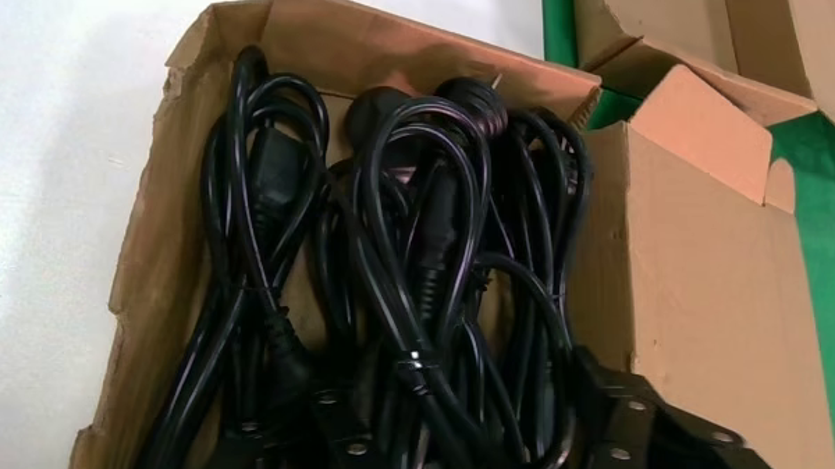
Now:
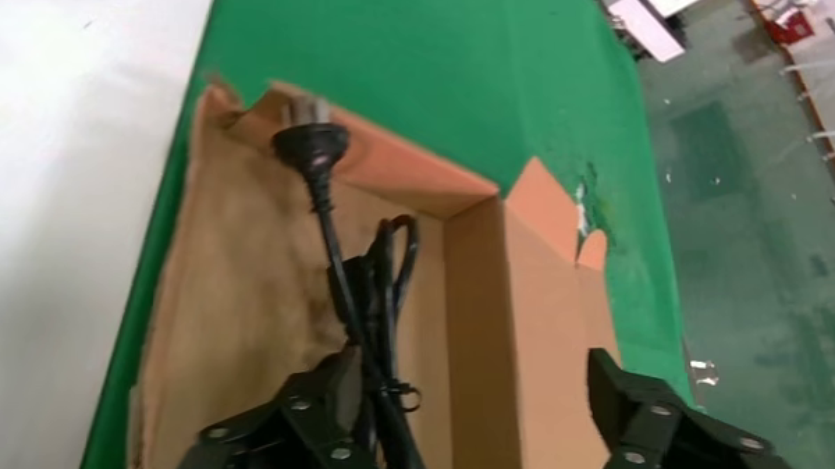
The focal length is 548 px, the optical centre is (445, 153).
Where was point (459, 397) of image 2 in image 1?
[734, 2]
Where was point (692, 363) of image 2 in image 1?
out of view
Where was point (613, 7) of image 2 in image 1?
out of view
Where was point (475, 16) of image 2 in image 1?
out of view
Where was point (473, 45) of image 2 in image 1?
out of view
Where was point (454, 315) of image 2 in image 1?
out of view
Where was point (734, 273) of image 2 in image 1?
out of view
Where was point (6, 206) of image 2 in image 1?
out of view
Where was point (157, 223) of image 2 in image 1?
out of view
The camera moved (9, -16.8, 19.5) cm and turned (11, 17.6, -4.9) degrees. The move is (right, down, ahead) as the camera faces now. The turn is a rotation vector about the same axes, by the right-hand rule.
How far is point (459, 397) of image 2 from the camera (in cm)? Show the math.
Match in image 1: (734, 2)
Lens distortion: small
With the camera's turn undone = (734, 2) rotated by (-11, -17.6, 4.9) degrees = (544, 136)
Shift in y = 136 - 397 = -261 px
Pixels from centre = 136 - 153 = -17 px
Depth = (focal length * move down - pixels from centre * move ahead) / shift = (548 * (-16.8) - (-17) * 19.5) / (-261) = (-9206.4 - (-331.5)) / (-261) = -8874.9 / (-261) = 34.0 cm
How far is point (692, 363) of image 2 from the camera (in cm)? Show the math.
Match in image 1: out of view, so can't triangulate
Estimated depth: about 62.7 cm
